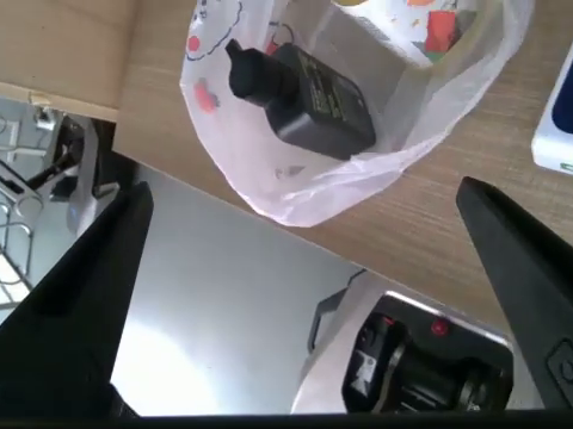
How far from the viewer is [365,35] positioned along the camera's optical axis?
1.081 ft

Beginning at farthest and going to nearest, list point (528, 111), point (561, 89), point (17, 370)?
point (528, 111), point (561, 89), point (17, 370)

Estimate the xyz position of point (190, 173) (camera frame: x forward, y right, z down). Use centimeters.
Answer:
(47.6, -11.8, -5.1)

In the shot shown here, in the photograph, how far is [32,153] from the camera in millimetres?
2308

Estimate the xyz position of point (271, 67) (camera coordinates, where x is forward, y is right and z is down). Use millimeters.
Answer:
(240, -9, -91)

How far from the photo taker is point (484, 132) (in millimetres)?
276

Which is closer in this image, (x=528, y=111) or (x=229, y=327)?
(x=528, y=111)

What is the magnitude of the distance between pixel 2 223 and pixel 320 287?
2.637 metres

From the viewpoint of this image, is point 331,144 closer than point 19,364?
No

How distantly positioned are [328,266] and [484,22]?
97.6 centimetres

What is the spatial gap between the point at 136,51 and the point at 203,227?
1.012 m

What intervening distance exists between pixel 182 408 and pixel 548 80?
1.667m

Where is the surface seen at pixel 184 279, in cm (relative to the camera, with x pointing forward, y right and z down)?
(157.7, -41.6, 26.5)

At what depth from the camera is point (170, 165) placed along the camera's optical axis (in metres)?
0.502

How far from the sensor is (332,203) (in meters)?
0.309

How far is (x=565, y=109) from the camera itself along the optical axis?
0.663ft

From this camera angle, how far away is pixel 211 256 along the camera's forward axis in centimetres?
148.8

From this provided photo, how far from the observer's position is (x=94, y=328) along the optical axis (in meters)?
0.083

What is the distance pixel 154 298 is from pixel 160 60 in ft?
4.481

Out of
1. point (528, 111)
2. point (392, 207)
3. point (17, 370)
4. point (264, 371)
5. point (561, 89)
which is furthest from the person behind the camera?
point (264, 371)

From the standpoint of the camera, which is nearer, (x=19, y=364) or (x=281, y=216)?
(x=19, y=364)

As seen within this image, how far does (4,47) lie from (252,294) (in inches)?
40.97

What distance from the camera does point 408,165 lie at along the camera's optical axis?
0.961 ft
